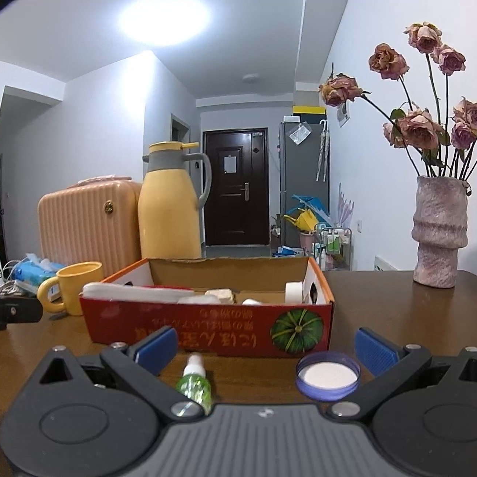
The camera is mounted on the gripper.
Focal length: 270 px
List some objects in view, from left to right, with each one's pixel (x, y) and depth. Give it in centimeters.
yellow mug: [71, 279]; 38.3 cm
pink suitcase: [95, 219]; 52.3 cm
yellow thermos jug: [169, 206]; 52.9 cm
green spray bottle: [194, 384]; 21.7 cm
red cardboard box: [260, 324]; 29.5 cm
white tape roll: [294, 290]; 42.0 cm
gray refrigerator: [298, 163]; 293.2 cm
yellow watering can: [306, 221]; 266.4 cm
round purple container: [326, 394]; 23.2 cm
dried pink rose: [339, 89]; 38.1 cm
dried pink rose: [385, 60]; 35.1 cm
dried pink rose: [395, 139]; 53.7 cm
dried pink rose: [418, 130]; 34.6 cm
pink stone vase: [440, 217]; 47.6 cm

